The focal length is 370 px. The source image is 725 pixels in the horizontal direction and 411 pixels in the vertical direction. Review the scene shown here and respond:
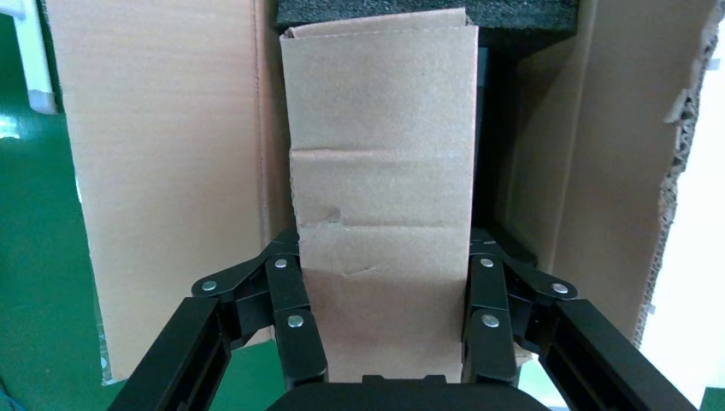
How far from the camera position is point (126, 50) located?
0.269m

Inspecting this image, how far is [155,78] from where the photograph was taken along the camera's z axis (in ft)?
0.919

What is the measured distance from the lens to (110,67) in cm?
26.9

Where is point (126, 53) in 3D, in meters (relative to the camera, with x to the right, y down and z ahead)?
(-0.173, -0.115, 0.270)

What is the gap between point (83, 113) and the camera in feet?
0.886

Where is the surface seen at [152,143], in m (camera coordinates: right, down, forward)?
(-0.165, -0.052, 0.289)

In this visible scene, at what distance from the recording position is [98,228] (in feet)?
0.953

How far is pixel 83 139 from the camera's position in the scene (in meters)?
0.274

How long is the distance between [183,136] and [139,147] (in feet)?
0.107

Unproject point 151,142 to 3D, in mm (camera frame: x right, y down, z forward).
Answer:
(-165, -53, 289)

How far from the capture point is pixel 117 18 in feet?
0.864

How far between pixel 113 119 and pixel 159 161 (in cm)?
4.3

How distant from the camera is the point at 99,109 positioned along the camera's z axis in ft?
0.895

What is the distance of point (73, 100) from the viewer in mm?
266
